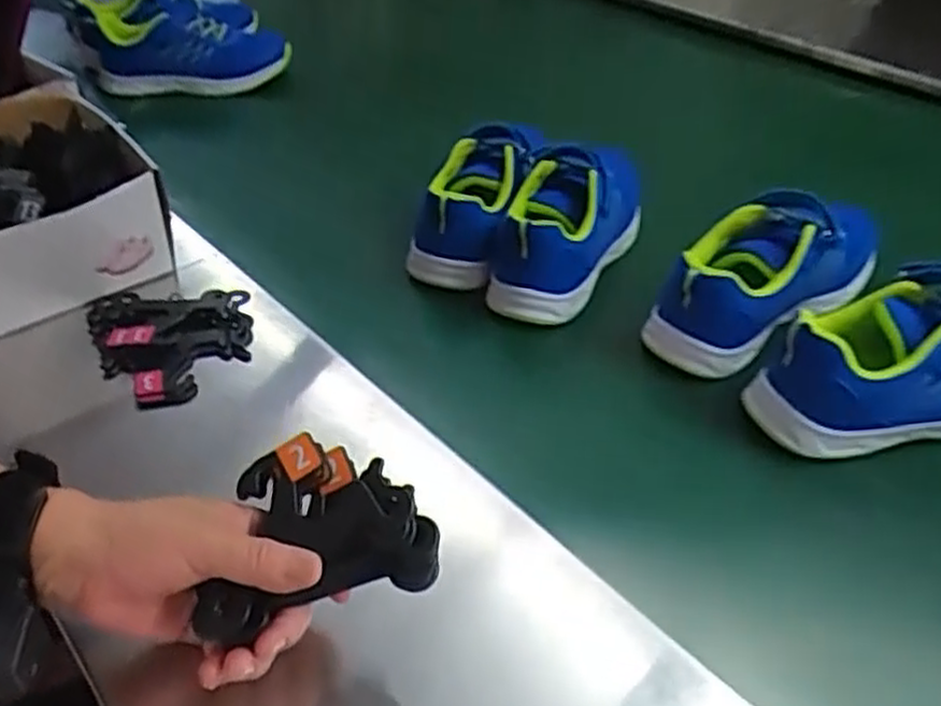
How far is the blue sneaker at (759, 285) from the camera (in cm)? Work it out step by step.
Opposite edges: (645, 347), (863, 209)
True size across the view ≈ 19.2 cm
Size in pixels = √((863 - 645)² + (347 - 209)²) = 258 px
Focal length ≈ 810 px
Depth = focal length × true size / size in pixels = 810 × 19.2 / 258 = 60.3 cm
